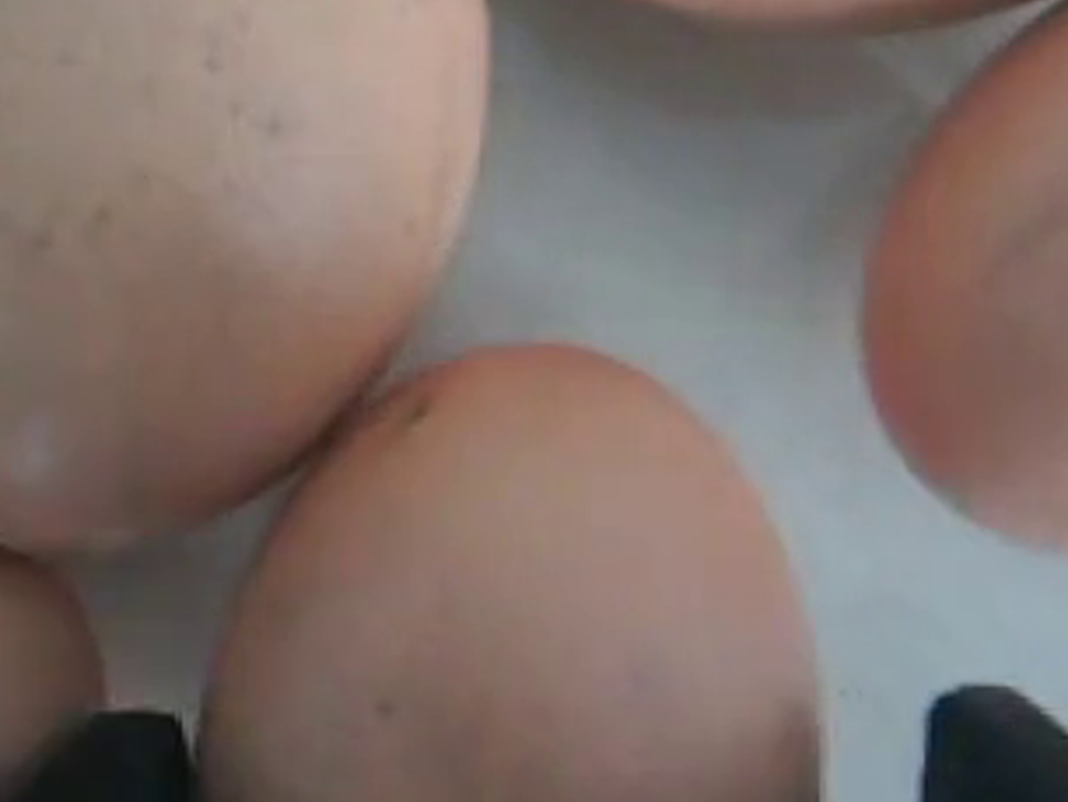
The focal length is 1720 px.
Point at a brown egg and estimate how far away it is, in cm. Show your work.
Position in the image: (516, 730)
Edge pixels: (201, 793), (817, 793)
Span in the image = 817 - 201 = 616 px
Real span ≈ 3.9 cm
Distance from the camera = focal length · real span / span in the image = 1720 · 3.9 / 616 = 10.9 cm
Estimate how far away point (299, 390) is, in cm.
11.0
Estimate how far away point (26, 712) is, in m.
0.112
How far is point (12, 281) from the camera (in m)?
0.104
